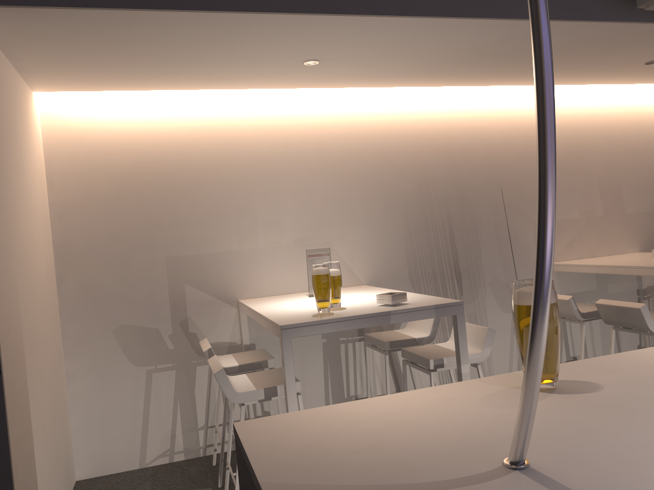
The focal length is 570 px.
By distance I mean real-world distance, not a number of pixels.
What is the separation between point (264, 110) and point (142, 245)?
1331mm

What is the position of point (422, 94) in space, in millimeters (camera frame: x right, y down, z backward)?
(778, -1225, -4613)

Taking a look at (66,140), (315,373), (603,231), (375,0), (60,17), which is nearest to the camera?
(60,17)

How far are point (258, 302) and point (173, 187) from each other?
1038mm

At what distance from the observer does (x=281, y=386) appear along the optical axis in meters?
2.96

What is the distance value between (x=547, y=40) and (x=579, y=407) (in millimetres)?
762

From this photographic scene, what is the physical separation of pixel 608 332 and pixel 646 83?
2.25 metres

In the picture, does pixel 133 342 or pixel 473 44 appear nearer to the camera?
pixel 473 44

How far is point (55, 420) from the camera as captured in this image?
338 centimetres

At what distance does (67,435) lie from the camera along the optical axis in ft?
12.1

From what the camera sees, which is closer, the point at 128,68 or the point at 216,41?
the point at 216,41

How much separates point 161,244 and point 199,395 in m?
1.12

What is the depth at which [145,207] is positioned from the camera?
13.1 feet

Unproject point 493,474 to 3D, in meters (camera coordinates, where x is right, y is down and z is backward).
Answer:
(0.26, 0.36, -0.89)

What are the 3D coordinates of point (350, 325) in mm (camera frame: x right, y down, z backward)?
(117, 401, -2832)

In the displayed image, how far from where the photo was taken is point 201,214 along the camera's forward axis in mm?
4098

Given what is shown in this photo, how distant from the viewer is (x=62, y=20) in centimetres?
261

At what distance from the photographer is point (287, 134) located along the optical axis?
4.29 metres

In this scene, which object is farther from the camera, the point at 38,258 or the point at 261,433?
the point at 38,258

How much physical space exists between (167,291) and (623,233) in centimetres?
403

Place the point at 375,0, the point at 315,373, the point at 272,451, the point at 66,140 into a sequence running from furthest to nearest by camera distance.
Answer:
the point at 315,373 > the point at 66,140 > the point at 375,0 > the point at 272,451

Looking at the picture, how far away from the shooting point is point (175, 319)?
4040mm

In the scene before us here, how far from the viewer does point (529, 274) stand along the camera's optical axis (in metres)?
4.89
